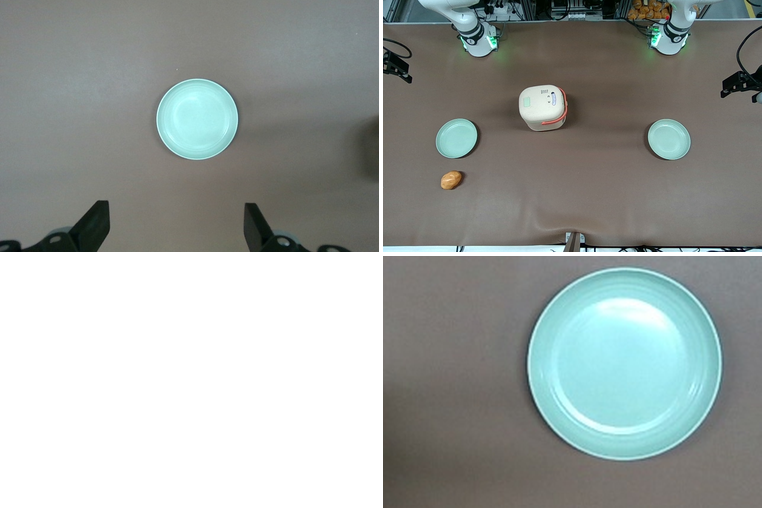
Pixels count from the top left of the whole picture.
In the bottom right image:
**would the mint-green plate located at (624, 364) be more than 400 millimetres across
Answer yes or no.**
No.

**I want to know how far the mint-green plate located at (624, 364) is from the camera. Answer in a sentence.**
Seen from the camera, the mint-green plate located at (624, 364) lies at a depth of 622 millimetres.

